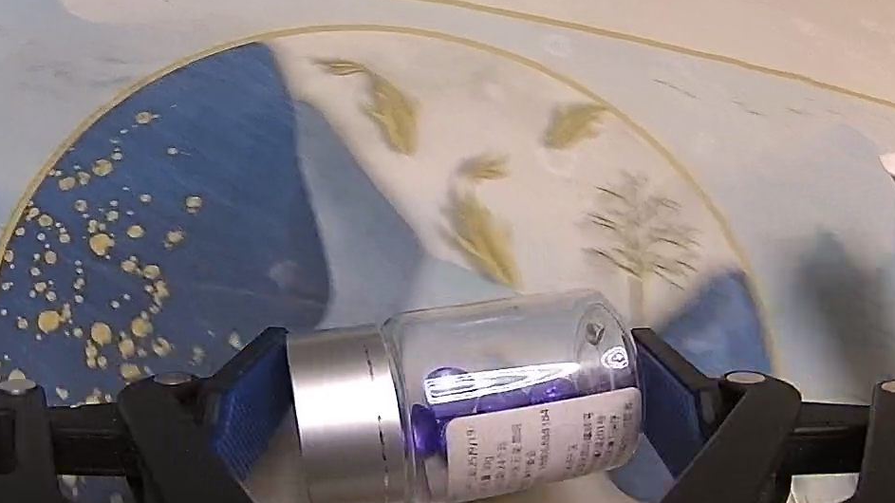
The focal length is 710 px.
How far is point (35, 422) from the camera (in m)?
0.079
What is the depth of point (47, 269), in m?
0.188
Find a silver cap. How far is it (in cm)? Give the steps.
Pixel: (342, 371)
Edge pixels: (297, 425), (400, 411)
Size in pixels = sqrt((400 - 297)**2 + (425 - 411)**2) = 104 px
Physical size ~ 1.8 cm
Distance = focal length * physical size / size in pixels = 710 * 1.8 / 104 = 12.3 cm
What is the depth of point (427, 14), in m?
0.291
